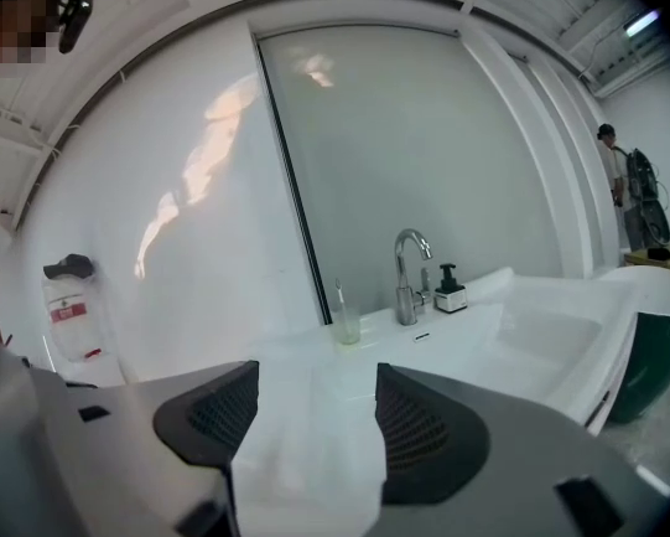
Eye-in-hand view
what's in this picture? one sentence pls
A wide-angle view past two gripper jaws of a white sink with a chrome faucet, a soap dispenser and a clear cup holding a toothbrush.
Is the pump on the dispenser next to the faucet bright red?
No, the pump is black.
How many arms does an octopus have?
An octopus has eight arms.
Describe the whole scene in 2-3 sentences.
A gripper with dark textured pads is held in front of a white washbasin set against a white wall with a large mirror-like panel. A curved chrome faucet, a pump dispenser and a clear cup are on the basin's ledge. A person in a dark cap stands in the background on the right, and a clear bag with a red and white label is on the left.
What distance separates the surface at column 247, row 154 from the camera?
55.3 cm
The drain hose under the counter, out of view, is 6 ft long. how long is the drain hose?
It's 6 ft long.
